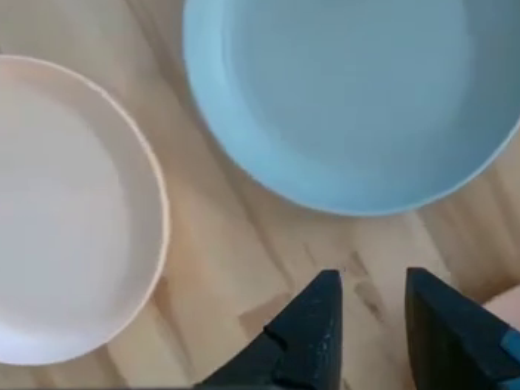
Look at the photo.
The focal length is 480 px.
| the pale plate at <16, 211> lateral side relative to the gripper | left |
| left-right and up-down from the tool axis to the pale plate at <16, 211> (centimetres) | left: 21 and down: 5 |
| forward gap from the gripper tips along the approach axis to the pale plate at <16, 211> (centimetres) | 19 |
